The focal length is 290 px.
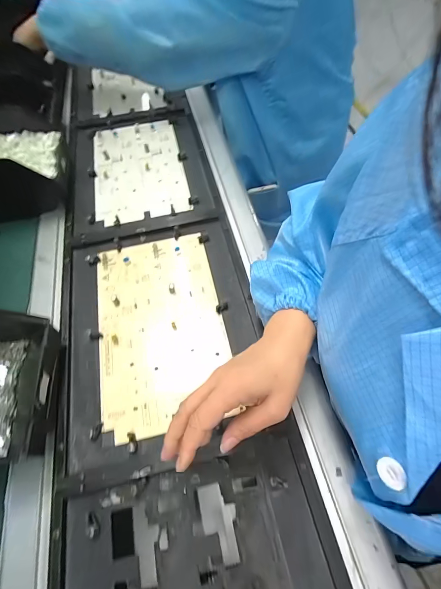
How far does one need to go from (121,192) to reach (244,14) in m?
0.371

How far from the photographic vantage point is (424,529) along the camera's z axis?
0.191 metres

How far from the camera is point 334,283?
0.253 metres

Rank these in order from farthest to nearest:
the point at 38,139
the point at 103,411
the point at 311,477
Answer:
1. the point at 38,139
2. the point at 103,411
3. the point at 311,477

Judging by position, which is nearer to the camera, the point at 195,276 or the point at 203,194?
the point at 195,276

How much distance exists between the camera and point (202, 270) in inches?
18.15

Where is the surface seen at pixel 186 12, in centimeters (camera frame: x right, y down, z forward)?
(-5.6, -46.7, 48.9)

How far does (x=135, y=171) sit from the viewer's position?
1.899 feet

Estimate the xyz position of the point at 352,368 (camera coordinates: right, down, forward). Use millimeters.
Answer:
(103, 58, 229)

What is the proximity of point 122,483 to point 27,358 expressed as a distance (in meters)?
0.193

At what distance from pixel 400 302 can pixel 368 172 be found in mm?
94

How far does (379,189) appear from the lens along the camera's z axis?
0.206m

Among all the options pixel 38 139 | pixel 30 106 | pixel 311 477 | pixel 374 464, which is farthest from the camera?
pixel 30 106

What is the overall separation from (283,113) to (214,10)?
255 mm

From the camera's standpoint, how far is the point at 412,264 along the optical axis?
0.609 feet

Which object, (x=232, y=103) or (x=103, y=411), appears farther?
(x=232, y=103)

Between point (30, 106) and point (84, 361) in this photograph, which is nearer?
point (84, 361)

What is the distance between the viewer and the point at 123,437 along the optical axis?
34.7cm

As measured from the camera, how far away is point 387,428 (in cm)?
20.8

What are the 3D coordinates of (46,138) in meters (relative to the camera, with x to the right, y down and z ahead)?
(-0.306, -0.274, 0.517)

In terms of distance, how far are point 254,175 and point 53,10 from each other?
49.1 cm

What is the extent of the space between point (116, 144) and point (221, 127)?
244mm

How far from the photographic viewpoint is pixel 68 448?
1.103 ft
